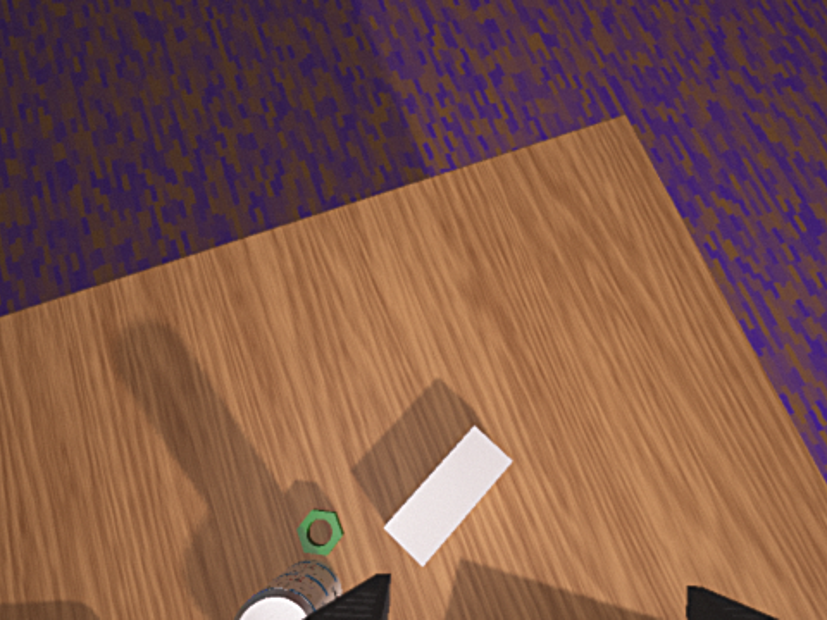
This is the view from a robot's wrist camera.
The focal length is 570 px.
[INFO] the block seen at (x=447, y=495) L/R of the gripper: left
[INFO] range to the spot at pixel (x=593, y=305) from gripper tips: 41.1 cm
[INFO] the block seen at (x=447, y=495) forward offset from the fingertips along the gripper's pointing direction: 29.9 cm
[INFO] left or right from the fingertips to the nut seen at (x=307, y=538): left
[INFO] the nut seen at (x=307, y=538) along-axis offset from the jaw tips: 29.9 cm
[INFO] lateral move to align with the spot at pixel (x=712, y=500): right by 21.2 cm
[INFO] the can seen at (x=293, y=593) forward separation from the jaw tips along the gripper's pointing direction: 18.4 cm
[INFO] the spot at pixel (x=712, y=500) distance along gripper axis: 33.8 cm
